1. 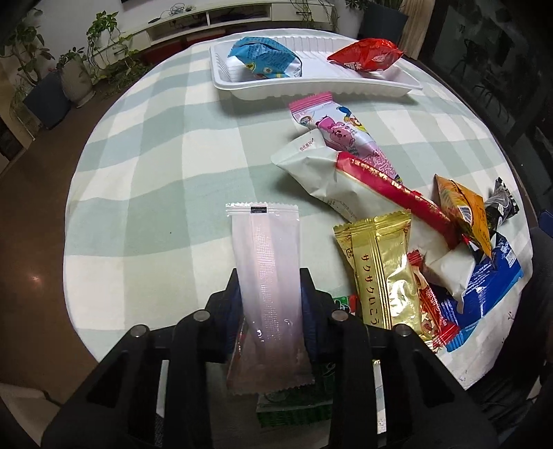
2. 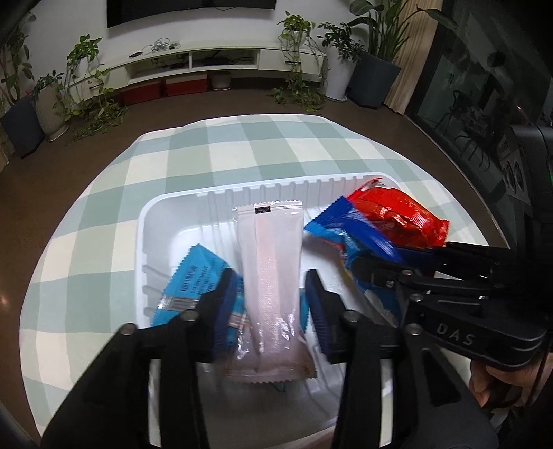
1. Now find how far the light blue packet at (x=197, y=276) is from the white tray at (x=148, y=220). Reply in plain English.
approx 7.1 centimeters
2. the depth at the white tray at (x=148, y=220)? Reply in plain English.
About 15.5 centimeters.
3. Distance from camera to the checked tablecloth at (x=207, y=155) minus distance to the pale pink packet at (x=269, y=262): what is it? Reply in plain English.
I'd say 14.0 centimeters.
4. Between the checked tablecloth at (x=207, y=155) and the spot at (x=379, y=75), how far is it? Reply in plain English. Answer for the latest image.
Best guess: 197.7 centimeters.
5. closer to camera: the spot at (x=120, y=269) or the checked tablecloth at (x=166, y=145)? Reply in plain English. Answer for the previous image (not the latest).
Going with the spot at (x=120, y=269).
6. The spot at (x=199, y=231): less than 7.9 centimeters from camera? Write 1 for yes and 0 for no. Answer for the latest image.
0
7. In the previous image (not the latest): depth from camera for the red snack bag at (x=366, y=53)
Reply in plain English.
Its depth is about 20.8 centimeters.
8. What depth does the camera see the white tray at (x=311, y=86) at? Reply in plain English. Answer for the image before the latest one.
Maybe 18.8 centimeters.
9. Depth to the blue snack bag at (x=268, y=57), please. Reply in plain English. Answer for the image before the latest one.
That's 19.2 centimeters.
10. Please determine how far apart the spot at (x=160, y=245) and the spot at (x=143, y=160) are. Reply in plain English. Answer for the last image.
~14.3 centimeters
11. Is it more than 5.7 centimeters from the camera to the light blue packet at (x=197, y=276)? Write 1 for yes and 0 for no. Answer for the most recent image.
1
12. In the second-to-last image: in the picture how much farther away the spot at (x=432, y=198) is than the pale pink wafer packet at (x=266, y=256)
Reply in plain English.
It's 4.5 centimeters deeper.
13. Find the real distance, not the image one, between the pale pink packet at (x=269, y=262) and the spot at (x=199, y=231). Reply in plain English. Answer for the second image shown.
Just about 9.9 centimeters.
